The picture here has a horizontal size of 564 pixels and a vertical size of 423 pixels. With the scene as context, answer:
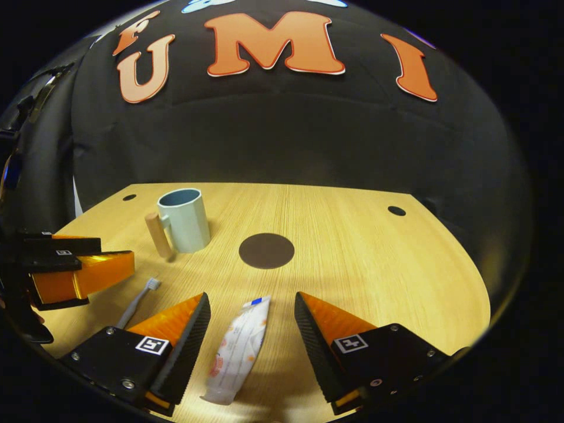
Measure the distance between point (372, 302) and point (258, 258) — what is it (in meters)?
0.191

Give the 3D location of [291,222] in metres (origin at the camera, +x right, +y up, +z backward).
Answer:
(0.019, -0.025, -0.390)

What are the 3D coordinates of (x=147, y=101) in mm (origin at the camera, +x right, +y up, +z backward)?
(-404, 412, -386)

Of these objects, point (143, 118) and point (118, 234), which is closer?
point (118, 234)

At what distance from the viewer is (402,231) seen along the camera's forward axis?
14.53 inches

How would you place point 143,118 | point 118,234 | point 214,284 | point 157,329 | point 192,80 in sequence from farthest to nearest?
point 143,118 → point 192,80 → point 118,234 → point 214,284 → point 157,329

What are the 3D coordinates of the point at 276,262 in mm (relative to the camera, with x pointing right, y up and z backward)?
(-7, -89, -282)

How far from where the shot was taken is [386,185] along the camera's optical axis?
538 millimetres

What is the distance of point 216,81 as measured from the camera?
1.193ft

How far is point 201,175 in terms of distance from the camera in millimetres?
565

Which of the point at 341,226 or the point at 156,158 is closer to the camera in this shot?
the point at 341,226

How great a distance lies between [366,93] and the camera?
35.3cm

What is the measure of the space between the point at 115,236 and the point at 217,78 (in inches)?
20.53

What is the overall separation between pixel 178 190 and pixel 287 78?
39.4 centimetres

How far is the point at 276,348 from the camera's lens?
15.5cm

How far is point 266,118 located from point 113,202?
23.03 inches

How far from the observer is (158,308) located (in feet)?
0.584

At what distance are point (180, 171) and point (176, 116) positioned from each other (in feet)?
0.712

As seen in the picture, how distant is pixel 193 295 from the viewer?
0.692 ft

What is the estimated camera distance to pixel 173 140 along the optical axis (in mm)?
482

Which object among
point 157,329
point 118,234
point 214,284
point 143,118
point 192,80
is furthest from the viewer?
point 143,118

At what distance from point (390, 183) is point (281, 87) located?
0.447 metres

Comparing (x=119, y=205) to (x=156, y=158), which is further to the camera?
(x=156, y=158)
